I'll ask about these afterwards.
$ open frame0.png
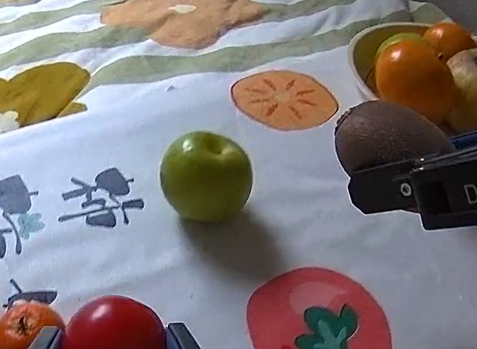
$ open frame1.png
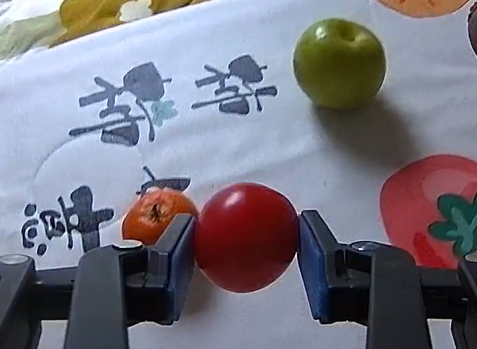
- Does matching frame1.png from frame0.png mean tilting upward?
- no
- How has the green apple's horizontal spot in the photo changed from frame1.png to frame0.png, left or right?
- left
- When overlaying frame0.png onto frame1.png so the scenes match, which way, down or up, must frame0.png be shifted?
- up
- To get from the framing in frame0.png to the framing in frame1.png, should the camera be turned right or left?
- left
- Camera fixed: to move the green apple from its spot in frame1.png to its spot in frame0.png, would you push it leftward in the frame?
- yes
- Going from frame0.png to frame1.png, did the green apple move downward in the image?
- no
